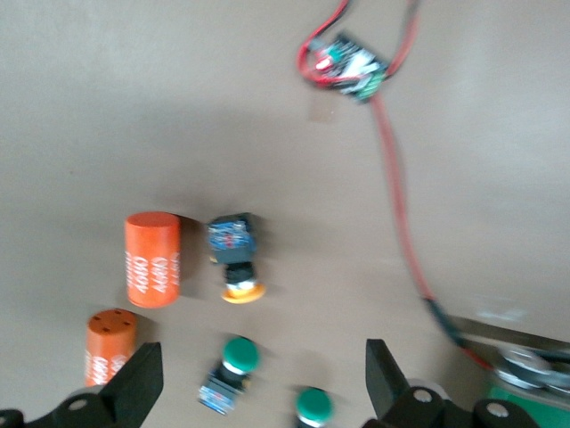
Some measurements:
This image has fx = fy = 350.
Query: Need the vertical delta between the gripper's pointing axis and the green-capped button seen at <240, 351> in end-effector coordinates. No need to be exact.
Result: 9 cm down
Query: Would you say the orange cylinder seen at <151, 232> is left or right of the gripper?
Result: left
Query: Along the approach direction, how far must the gripper still advance to reach the orange cylinder seen at <151, 232>? No need to be exact.
Result: 14 cm
Query: Looking at the wrist camera feed, what's the up/down separation between the orange cylinder seen at <151, 232> and the gripper's pointing line? No need to be exact.
Result: 4 cm up
Query: From the wrist camera, does the green-capped button seen at <240, 351> show up left or right of the gripper?
Result: left
